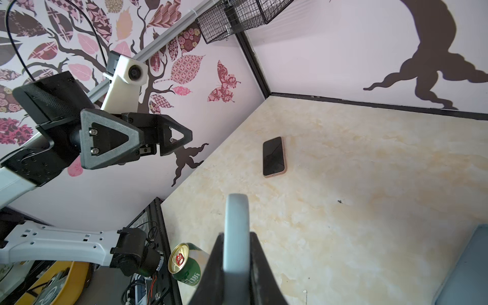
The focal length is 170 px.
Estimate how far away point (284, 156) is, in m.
0.539
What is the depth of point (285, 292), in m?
0.322
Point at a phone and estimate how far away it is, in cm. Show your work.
Location: (273, 150)
Edge pixels: (263, 158), (284, 155)
Size in pixels = sqrt((284 - 263)**2 + (158 - 155)**2) = 21 px
Actual size ~ 7.1 cm
Depth = focal length * actual size / size in pixels = 170 * 7.1 / 21 = 57.5 cm
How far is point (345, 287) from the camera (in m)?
0.285
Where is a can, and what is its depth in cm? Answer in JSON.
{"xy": [188, 258], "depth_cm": 34.6}
